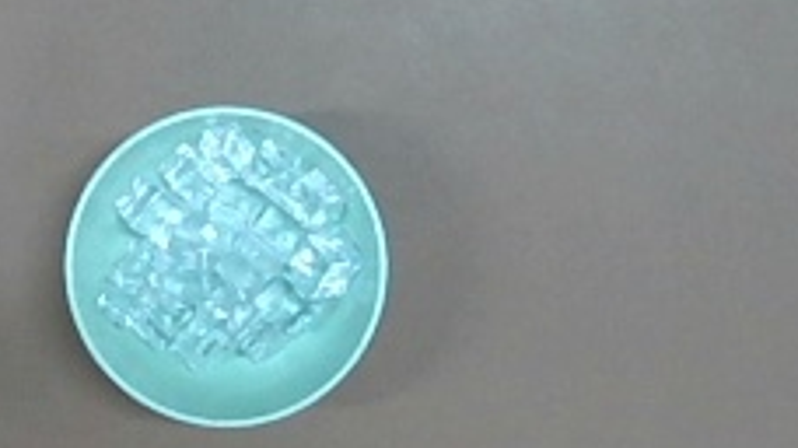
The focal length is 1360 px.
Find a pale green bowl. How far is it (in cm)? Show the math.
Position in the image: (89, 264)
Opposite edges: (64, 267), (390, 267)
Apparent size = 390 − 64 = 326 px
True size ≈ 13.7 cm
Distance = focal length × true size ÷ apparent size = 1360 × 13.7 ÷ 326 = 57.2 cm
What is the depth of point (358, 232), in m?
0.577
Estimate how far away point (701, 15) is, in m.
0.596
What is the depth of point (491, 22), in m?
0.598
